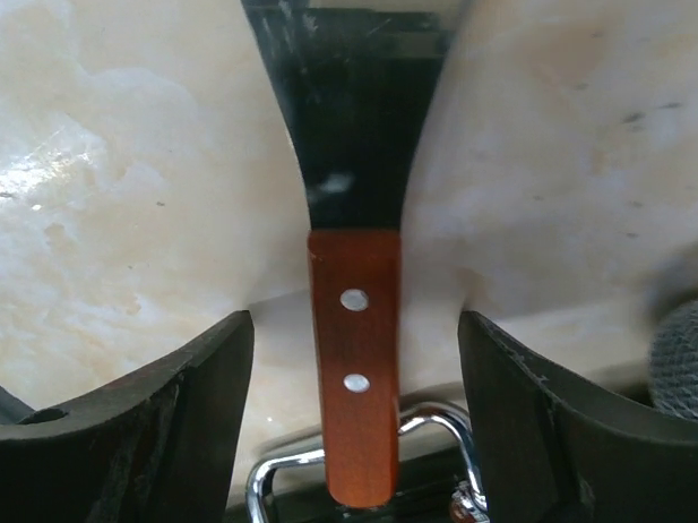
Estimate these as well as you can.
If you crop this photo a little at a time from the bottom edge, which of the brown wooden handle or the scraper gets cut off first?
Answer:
the brown wooden handle
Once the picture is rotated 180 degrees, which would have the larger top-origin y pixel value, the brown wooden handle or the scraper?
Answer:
the scraper
